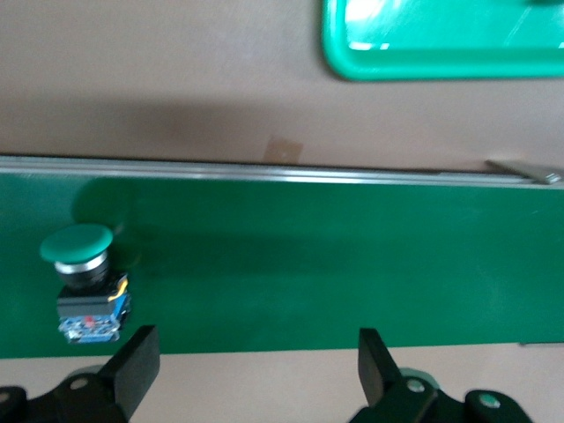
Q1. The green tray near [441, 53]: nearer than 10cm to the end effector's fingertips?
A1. No

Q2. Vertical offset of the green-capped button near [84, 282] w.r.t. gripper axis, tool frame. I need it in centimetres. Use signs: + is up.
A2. 0.9

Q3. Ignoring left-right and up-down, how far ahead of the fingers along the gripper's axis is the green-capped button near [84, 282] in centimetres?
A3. 5.7

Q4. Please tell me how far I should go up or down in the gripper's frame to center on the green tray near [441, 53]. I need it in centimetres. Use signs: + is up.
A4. 17.1

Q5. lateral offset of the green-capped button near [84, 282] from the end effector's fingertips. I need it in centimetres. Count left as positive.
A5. 11.8

